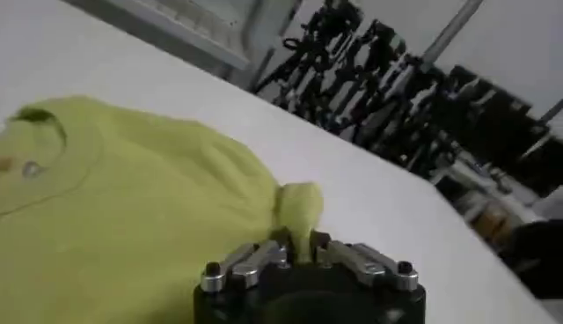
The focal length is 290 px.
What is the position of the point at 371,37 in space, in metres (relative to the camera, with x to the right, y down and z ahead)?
(0.346, -0.497, 1.120)

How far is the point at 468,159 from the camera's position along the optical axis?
1.76m

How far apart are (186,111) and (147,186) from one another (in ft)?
0.54

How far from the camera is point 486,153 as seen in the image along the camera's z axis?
1.64 metres

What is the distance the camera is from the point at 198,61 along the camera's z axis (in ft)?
3.98

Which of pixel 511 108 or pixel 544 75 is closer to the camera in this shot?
pixel 511 108

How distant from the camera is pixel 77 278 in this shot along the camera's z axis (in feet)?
0.49

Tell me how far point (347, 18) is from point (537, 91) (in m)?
1.97

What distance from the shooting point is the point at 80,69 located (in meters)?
0.30

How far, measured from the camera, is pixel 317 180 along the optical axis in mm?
412

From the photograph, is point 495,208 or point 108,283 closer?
point 108,283

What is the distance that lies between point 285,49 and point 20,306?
1.26m

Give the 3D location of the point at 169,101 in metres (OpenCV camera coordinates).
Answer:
(-0.137, -0.078, 0.352)

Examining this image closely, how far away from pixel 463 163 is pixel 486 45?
75.7 cm

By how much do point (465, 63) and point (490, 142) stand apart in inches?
22.06

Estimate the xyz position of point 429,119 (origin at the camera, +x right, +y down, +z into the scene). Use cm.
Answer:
(75.7, -23.8, 148.5)

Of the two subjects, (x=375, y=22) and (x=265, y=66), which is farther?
(x=375, y=22)

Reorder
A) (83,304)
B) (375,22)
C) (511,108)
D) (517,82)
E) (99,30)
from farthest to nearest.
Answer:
1. (517,82)
2. (511,108)
3. (375,22)
4. (99,30)
5. (83,304)

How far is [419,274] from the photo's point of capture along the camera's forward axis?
0.37m

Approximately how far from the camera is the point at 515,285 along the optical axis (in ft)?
1.78

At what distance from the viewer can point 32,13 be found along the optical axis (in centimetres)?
33.1

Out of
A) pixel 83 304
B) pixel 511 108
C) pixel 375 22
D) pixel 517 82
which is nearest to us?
pixel 83 304

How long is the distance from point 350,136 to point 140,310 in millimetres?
1407
